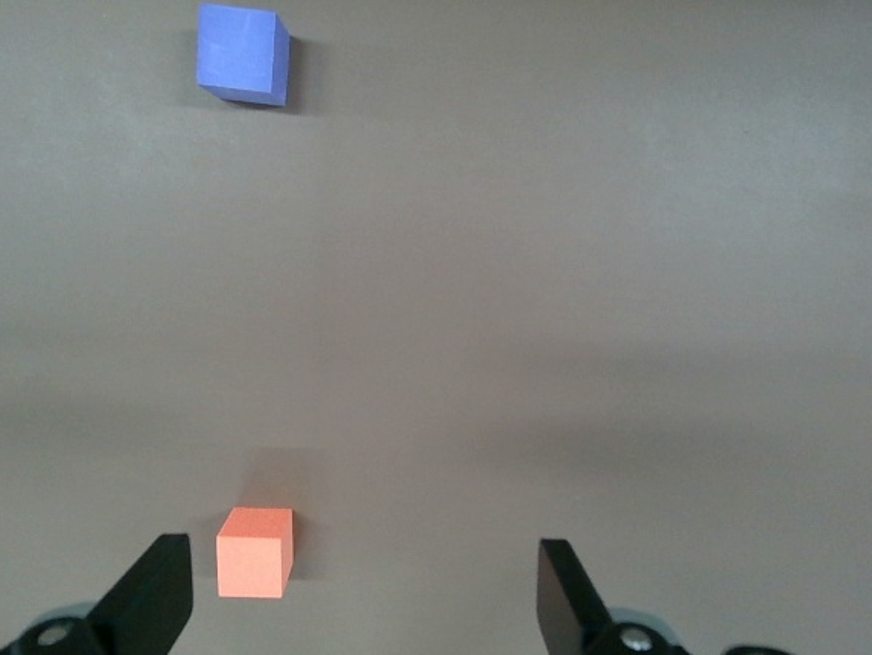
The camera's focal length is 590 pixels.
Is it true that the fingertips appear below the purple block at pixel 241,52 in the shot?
yes

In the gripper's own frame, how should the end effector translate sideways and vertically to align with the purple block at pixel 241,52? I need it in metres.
left 0.116; up 0.243

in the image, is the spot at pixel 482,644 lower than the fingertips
yes

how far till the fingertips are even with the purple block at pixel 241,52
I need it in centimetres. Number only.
32.2

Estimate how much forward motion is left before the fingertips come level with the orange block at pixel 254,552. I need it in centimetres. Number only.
36.4

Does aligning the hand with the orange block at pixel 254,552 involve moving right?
no

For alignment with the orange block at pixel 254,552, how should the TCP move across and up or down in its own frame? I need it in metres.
left 0.129; down 0.186

